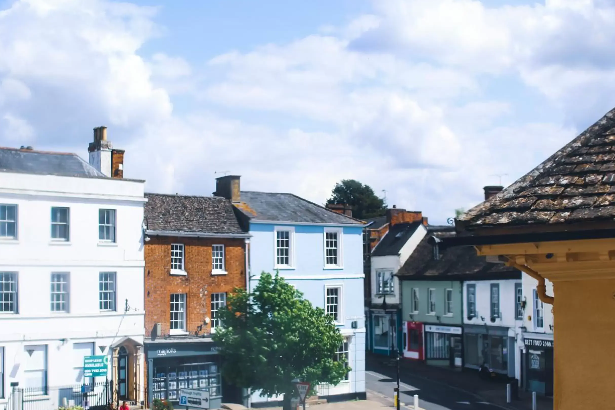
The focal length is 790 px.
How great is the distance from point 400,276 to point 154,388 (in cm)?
2529

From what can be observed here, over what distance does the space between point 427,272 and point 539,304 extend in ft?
39.4

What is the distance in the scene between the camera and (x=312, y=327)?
30771 millimetres

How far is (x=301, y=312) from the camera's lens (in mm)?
31145

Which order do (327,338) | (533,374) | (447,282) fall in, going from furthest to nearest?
(447,282)
(533,374)
(327,338)

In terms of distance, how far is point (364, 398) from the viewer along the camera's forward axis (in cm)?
4225

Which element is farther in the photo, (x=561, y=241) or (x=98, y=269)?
(x=98, y=269)

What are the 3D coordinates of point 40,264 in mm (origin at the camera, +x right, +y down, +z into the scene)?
(-11401, 2558, 33971)

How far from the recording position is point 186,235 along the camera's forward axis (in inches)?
1504

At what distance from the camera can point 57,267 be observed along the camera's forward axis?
113ft

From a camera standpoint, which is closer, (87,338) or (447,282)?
(87,338)

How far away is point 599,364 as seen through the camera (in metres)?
6.71

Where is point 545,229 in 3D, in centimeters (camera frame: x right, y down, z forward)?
(201, 21, 665)

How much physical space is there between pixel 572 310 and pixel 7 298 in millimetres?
30457

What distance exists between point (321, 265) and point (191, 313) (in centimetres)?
786

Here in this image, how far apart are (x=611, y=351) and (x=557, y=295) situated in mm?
645

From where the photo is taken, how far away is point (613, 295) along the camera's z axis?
22.0 feet

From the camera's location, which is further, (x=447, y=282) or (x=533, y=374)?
(x=447, y=282)

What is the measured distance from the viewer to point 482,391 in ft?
143

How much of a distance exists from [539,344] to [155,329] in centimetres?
2085

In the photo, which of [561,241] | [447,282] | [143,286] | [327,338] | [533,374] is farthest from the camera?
[447,282]

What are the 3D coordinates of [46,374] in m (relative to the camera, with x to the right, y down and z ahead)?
(-11.09, 7.22, 33.63)

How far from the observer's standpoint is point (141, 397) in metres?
35.9
